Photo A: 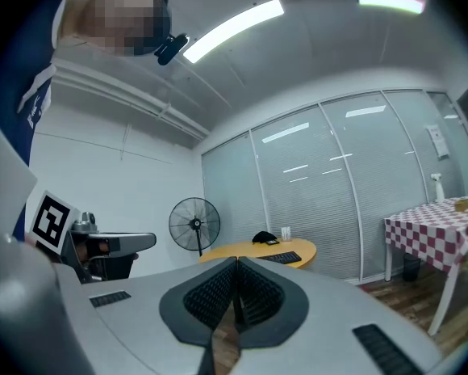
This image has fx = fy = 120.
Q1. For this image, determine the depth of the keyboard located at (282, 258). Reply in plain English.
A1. The depth is 2.1ft.

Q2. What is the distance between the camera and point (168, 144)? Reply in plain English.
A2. Estimated at 6.7ft.

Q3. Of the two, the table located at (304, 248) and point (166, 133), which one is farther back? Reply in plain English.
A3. The farther one is point (166, 133).

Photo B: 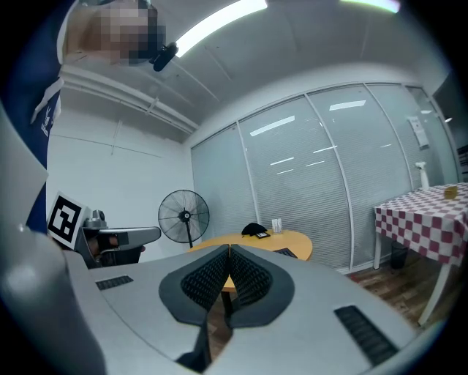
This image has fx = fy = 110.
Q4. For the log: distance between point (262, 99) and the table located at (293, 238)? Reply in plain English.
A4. Around 6.2ft, point to point.

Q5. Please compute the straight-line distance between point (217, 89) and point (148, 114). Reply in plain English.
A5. 4.8ft

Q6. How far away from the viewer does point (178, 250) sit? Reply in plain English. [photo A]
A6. Approximately 5.4ft.

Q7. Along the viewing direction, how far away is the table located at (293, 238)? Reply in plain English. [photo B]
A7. Maybe 2.5ft.

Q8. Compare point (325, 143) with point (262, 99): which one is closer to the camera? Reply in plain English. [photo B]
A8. Point (325, 143), I think.

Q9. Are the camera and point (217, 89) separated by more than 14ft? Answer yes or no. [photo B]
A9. no

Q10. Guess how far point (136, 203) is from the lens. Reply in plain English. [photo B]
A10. Depth: 4.0ft.

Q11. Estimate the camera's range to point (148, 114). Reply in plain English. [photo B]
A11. It's about 4.2ft away.

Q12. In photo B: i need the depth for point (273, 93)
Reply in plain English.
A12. Somewhere near 4.3ft.

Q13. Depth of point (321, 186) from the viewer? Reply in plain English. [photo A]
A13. It's roughly 4.0ft from the lens.

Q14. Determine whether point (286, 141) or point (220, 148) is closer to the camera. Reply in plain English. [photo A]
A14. The nearer one is point (286, 141).

